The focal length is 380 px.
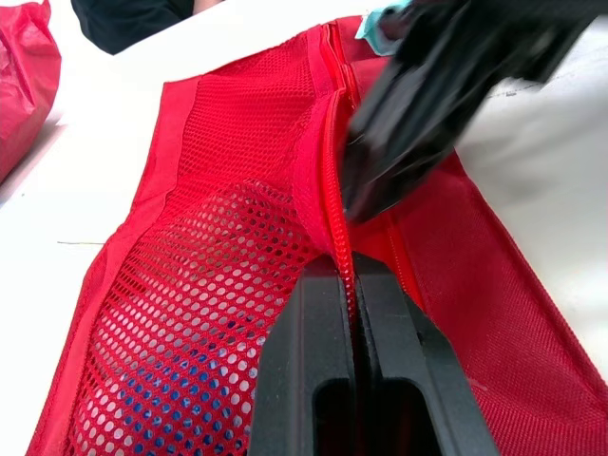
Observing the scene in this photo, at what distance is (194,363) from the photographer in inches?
4.26

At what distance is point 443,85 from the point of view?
0.106 meters

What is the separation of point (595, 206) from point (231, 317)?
0.124 metres

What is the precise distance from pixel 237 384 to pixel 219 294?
0.033 m

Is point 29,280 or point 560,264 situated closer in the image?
point 560,264

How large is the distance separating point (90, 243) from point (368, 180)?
0.636 feet

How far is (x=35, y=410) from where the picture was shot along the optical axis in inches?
5.93

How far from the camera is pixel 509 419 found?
8.8 centimetres

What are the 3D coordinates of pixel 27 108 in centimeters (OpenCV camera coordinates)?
(-28.4, -12.3, 37.0)

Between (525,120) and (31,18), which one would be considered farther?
(31,18)

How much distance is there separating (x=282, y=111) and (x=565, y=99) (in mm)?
127

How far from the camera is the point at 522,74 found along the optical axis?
0.109 m

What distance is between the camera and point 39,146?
0.430 meters

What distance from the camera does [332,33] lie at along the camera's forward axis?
210 mm

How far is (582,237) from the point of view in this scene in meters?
0.117

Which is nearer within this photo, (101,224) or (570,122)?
(570,122)

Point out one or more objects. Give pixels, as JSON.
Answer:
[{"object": "mesh panel", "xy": [200, 286]}]

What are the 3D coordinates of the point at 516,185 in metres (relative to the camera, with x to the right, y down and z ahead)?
(0.078, -0.017, 0.139)
